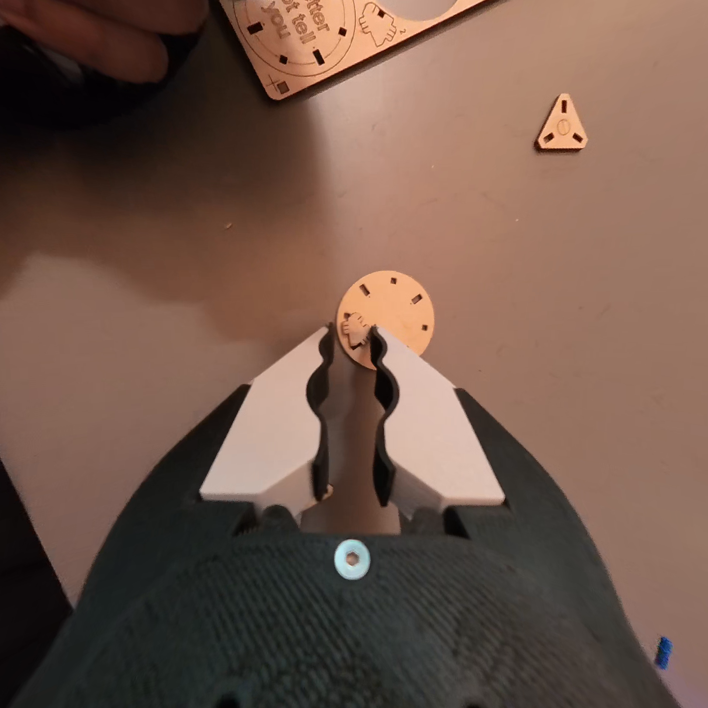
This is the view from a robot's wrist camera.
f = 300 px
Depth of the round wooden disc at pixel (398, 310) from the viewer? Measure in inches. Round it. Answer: 6in.
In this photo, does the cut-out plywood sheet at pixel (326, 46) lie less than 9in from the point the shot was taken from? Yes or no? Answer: Yes.
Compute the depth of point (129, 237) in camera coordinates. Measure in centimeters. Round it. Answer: 14cm.
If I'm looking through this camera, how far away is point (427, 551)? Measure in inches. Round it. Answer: 2in.
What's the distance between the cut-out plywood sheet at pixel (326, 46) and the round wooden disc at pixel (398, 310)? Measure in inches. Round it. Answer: 5in.
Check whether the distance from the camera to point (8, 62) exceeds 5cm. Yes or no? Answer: Yes.
